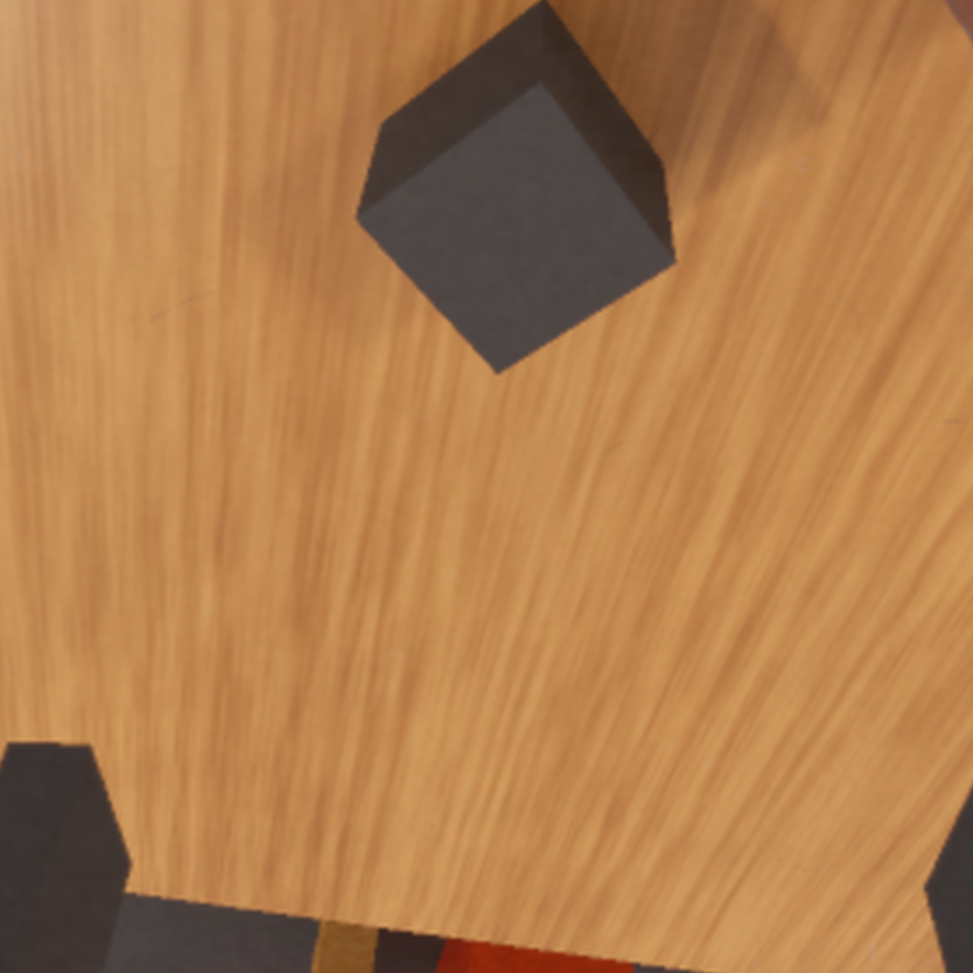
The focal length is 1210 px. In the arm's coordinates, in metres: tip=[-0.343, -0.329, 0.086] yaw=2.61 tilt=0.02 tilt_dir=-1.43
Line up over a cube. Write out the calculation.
Cube: pixel (519, 190)
Spot straight below the gripper: (546, 265)
Error right in the picture ~ -0.004 m
Error up in the picture ~ 0.013 m
Picture right, in the arm's axes = (cos(yaw), sin(yaw)) = (cos(2.61), sin(2.61)) = (-0.862, 0.507)
Picture up, in the arm's axes = (-sin(yaw), cos(yaw)) = (-0.507, -0.862)
Move = error right * picture right + error up * picture up = -0.004 * (-0.862, 0.507) + 0.013 * (-0.507, -0.862) = (-0.003, -0.013) m
Goal = tip + move = (-0.343, -0.329) + (-0.003, -0.013) = (-0.346, -0.342) m
Distance to move = sqrt((-0.003)**2 + (-0.013)**2) = 0.013 m
Lined up before the move (within 0.02 m)? 0.013 < 0.02, so yes
